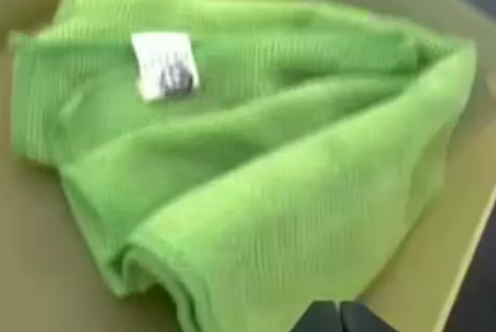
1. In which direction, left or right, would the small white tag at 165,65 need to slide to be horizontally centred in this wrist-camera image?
Right.
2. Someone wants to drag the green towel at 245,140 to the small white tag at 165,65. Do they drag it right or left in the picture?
Left.
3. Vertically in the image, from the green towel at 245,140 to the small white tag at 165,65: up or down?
Up.
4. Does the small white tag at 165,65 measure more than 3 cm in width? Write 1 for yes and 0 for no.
0
